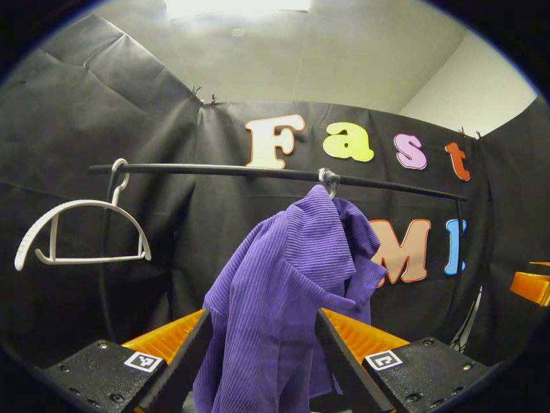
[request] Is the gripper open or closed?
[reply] It is open.
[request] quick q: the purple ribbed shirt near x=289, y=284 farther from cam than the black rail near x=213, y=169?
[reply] no
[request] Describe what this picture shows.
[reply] A purple ribbed garment hangs from a black rail beside an empty white hanger, with colourful letters on a black backdrop behind and two gripper fingers in front.
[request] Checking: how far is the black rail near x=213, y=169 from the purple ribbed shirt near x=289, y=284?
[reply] 22.1 centimeters
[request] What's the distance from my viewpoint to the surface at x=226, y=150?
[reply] 84.2 centimeters
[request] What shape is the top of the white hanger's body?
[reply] It is curved like an arch.
